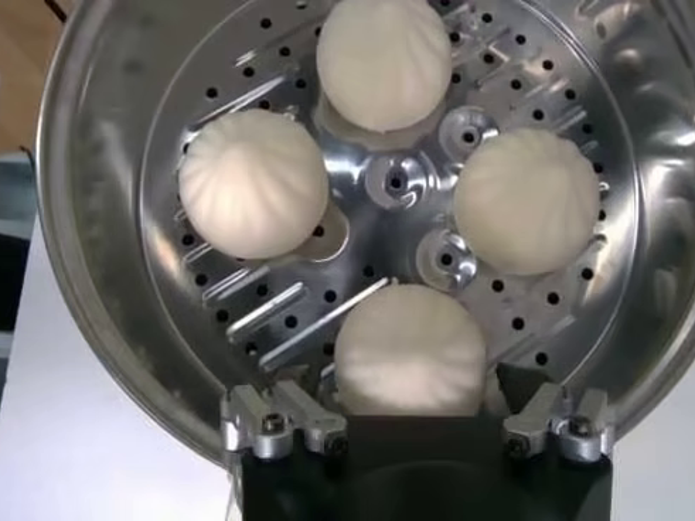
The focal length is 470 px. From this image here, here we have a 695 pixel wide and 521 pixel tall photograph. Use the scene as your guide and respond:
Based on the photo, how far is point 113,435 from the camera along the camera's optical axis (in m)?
0.387

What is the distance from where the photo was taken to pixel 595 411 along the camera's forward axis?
15.2 centimetres

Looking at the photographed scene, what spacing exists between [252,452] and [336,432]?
0.087 ft

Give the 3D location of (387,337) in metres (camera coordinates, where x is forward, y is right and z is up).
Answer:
(0.231, 0.020, -0.038)

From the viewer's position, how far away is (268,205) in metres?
0.225

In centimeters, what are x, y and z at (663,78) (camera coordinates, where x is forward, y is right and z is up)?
(21.6, 15.4, 8.9)

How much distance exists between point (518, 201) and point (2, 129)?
1.494 metres

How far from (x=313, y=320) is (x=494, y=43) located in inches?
7.58

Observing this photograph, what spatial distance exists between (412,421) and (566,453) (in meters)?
0.051

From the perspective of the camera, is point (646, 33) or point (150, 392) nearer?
point (150, 392)

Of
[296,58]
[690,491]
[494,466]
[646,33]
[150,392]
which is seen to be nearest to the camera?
[494,466]

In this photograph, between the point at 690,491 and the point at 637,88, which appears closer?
the point at 637,88

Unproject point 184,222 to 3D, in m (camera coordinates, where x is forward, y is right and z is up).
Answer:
(0.265, -0.088, 0.020)

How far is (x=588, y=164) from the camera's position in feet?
0.739

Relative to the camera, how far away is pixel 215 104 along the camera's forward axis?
0.278 meters

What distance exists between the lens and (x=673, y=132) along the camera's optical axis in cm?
21.7

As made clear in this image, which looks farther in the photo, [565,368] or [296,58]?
[296,58]

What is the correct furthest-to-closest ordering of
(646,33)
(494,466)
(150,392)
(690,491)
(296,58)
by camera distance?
(690,491) → (296,58) → (646,33) → (150,392) → (494,466)

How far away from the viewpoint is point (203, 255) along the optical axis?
10.26 inches

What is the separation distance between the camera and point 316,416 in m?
0.156

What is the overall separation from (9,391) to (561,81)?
467 millimetres

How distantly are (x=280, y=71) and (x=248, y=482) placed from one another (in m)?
0.225

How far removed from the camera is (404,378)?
225 millimetres
